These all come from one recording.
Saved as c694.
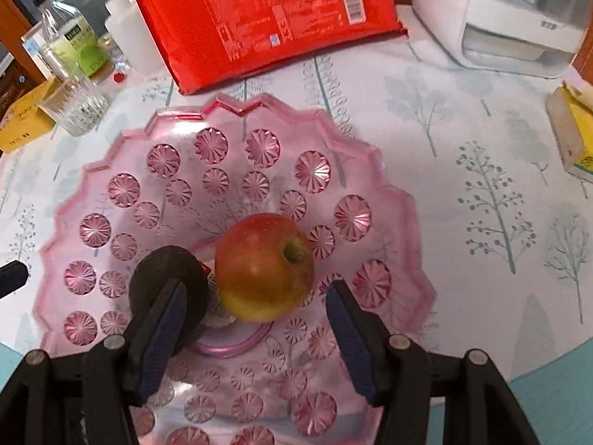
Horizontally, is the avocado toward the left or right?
left
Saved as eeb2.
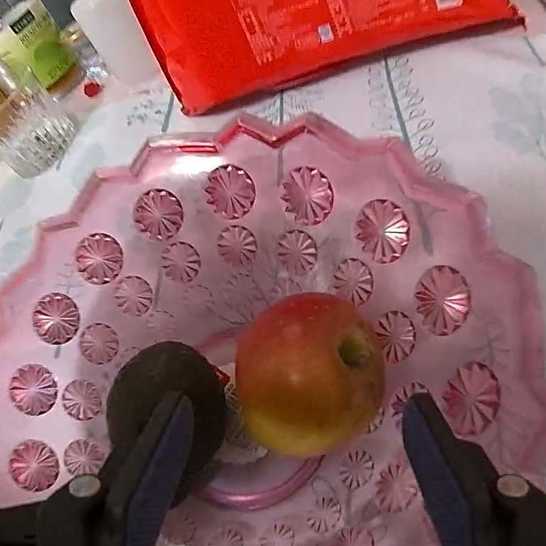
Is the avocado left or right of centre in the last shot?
left
